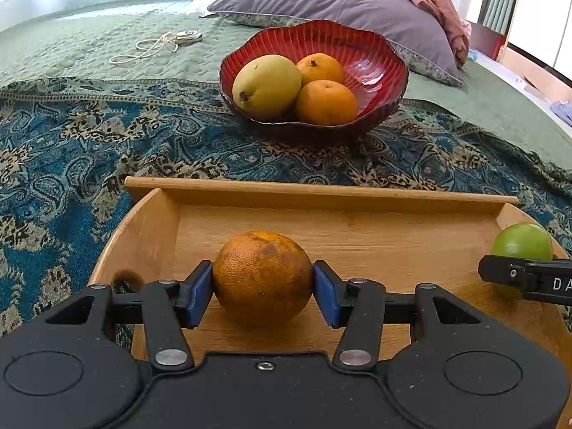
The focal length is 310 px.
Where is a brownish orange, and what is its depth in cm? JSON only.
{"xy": [263, 277], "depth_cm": 13.0}
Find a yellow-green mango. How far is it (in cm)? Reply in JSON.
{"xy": [267, 86], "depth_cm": 29.8}
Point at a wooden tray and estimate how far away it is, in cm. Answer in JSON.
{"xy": [321, 193], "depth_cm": 22.9}
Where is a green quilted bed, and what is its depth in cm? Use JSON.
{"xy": [69, 40], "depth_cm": 63.4}
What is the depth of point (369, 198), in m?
0.234
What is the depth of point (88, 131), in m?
0.302
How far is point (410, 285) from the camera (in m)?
0.191
